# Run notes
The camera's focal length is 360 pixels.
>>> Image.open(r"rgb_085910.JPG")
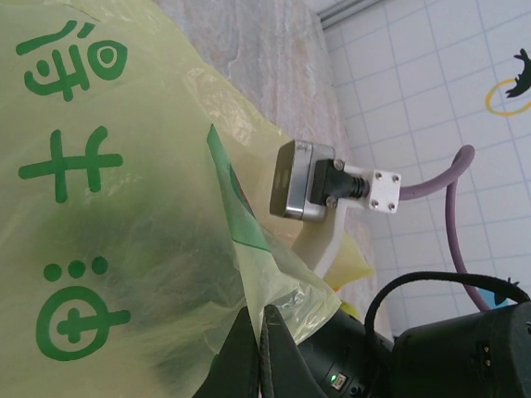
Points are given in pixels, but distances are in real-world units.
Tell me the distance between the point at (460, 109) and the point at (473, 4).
19.5 centimeters.
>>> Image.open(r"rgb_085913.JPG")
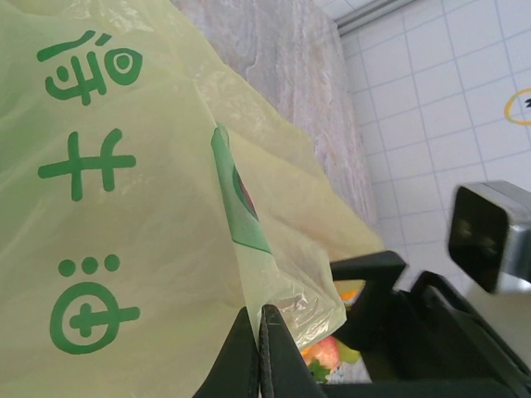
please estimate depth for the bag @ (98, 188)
19.5 centimeters.
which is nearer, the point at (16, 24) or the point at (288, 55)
The point at (16, 24).
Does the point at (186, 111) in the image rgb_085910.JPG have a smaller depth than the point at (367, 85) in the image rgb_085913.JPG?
Yes.
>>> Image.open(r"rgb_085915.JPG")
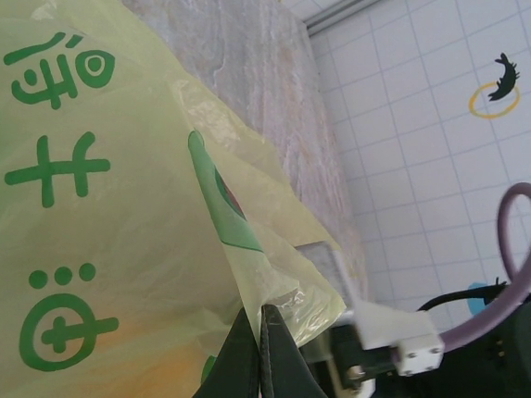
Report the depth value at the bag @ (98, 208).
18.7 centimeters.
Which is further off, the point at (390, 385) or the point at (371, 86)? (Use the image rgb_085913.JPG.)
The point at (371, 86).
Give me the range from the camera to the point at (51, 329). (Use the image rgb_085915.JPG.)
17.2 centimeters.
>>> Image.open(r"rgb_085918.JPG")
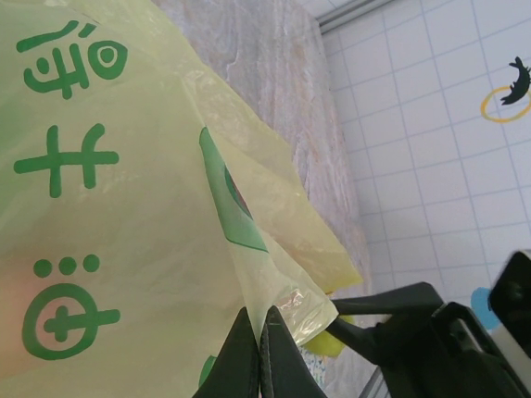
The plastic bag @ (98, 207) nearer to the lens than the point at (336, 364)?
Yes.
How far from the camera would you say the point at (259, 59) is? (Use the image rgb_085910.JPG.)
50.5 centimeters.
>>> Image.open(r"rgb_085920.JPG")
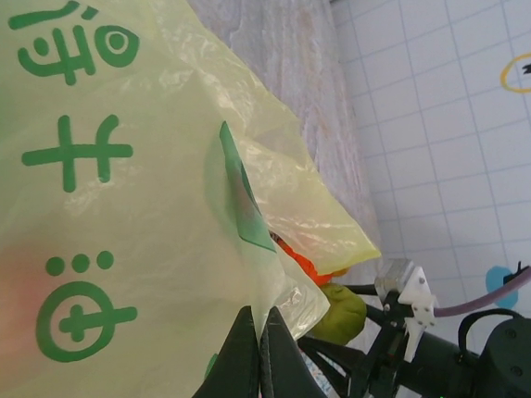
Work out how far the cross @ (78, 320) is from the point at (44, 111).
10.4 centimeters.
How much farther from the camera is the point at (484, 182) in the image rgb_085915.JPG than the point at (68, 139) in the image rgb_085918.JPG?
50.2 centimeters.
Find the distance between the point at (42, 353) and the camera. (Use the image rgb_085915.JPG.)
16.9 centimeters.
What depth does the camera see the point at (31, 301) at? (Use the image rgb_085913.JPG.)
18.5 centimeters.
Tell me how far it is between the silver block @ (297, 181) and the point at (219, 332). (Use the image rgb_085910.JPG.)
8.0 centimeters.
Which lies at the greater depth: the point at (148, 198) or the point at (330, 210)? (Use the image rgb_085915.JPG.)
The point at (330, 210).
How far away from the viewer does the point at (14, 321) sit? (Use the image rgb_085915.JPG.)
17.2 centimeters.
